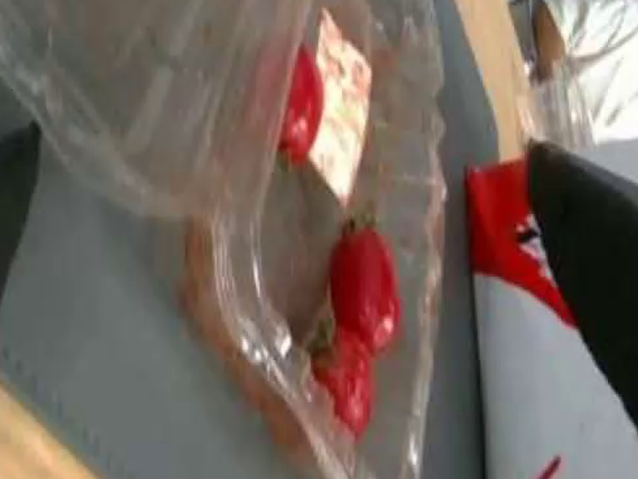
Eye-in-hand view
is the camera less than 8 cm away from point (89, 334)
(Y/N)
N

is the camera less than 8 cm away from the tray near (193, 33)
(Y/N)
N

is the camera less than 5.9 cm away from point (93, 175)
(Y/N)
N

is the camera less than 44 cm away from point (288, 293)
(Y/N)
Y

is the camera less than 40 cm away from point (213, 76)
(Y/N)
Y

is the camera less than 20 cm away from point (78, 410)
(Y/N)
Y

